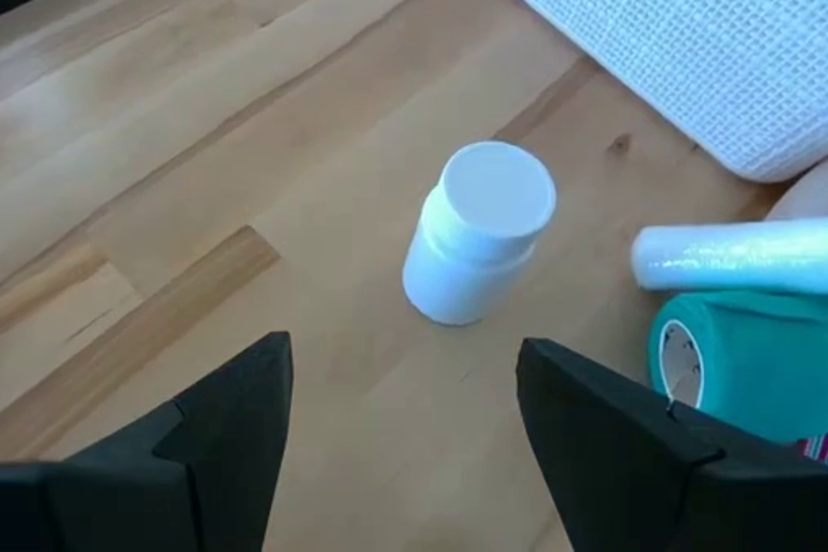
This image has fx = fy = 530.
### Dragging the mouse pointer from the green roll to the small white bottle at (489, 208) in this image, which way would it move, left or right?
Left

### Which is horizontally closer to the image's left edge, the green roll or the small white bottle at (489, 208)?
The small white bottle

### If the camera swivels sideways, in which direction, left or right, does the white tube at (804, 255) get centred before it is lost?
Right

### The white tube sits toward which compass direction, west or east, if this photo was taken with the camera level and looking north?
East

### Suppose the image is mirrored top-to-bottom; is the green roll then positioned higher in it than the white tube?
Yes

